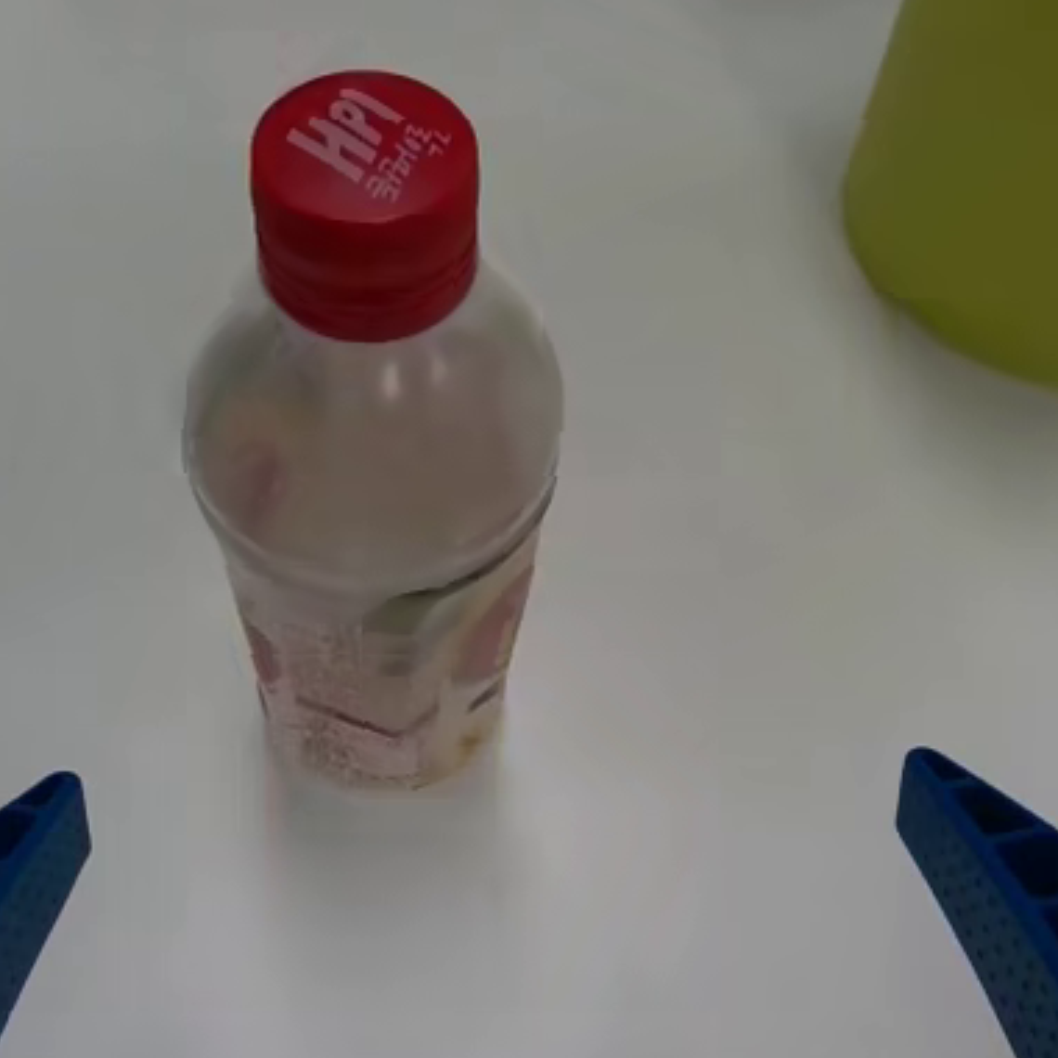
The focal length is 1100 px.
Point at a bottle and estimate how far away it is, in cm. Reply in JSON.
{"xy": [374, 466], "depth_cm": 16.8}
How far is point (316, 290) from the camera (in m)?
0.146
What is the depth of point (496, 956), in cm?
27.9
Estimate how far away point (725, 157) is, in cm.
44.7
